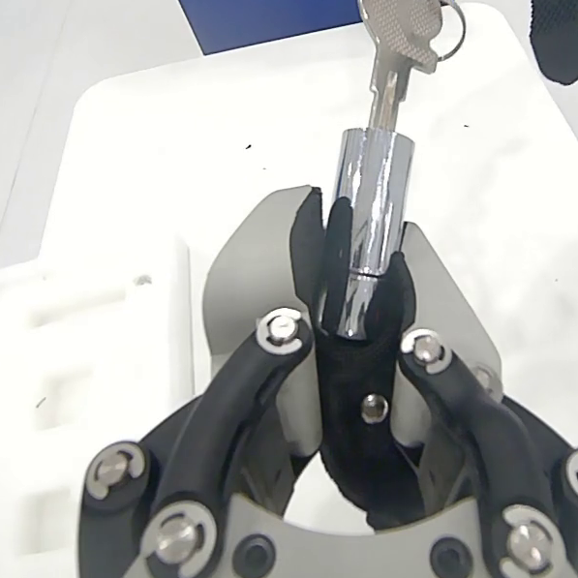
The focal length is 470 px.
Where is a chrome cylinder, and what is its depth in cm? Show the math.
Position in the image: (376, 159)
Edges: (350, 337), (380, 129)
Apparent size = √((380 - 350)² + (337 - 129)²) = 210 px
Actual size ≈ 5.2 cm
Depth = focal length × actual size / apparent size = 470 × 5.2 / 210 = 11.6 cm
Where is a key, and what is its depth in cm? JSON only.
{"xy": [402, 20], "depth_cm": 11.9}
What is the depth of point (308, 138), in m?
0.546
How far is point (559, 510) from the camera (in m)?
0.068
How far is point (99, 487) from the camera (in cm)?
6.7
